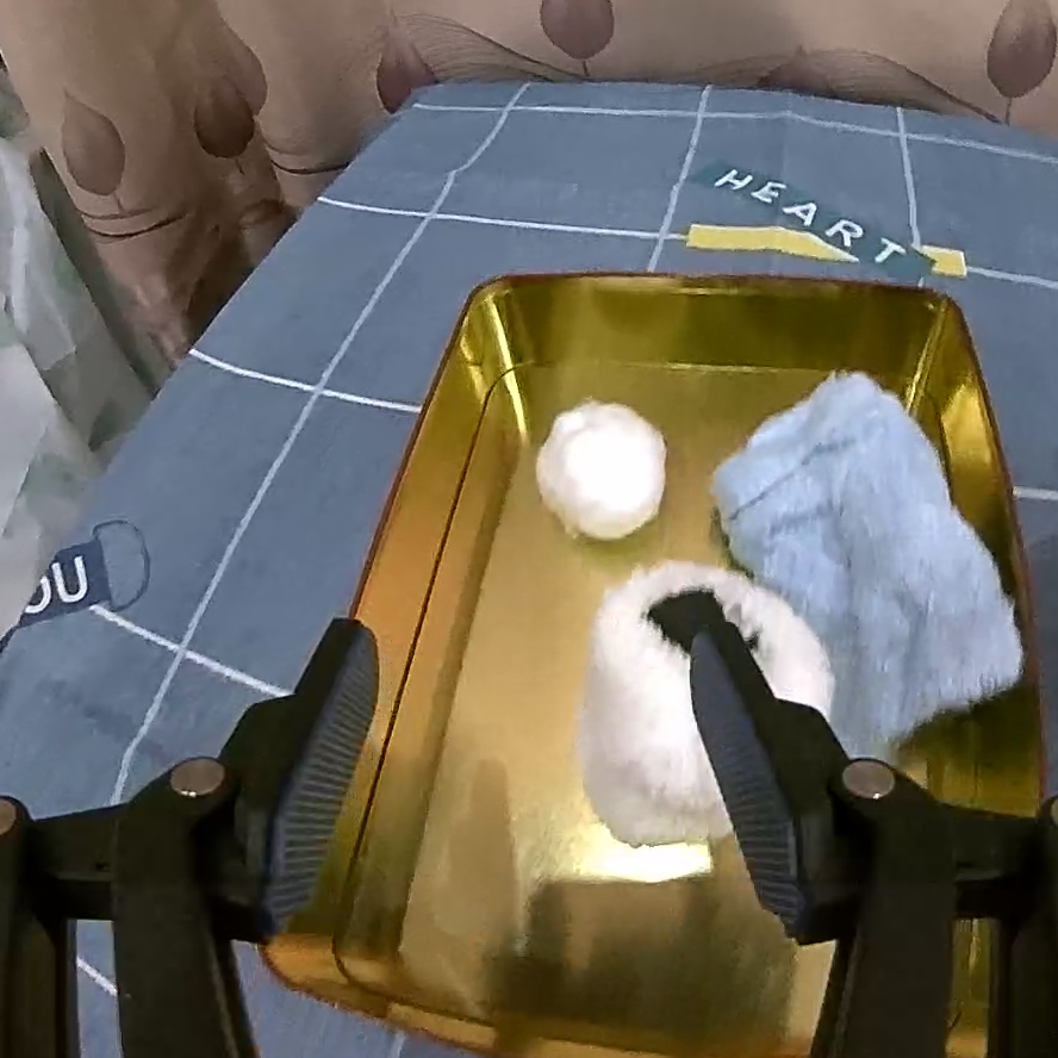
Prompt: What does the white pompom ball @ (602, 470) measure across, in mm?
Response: 42 mm

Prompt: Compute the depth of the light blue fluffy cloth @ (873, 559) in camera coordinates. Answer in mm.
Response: 179 mm

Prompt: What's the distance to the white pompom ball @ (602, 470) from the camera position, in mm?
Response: 224 mm

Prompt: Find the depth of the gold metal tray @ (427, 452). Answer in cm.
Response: 22.6 cm

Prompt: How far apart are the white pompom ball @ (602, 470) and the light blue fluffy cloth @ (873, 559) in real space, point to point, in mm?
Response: 86 mm

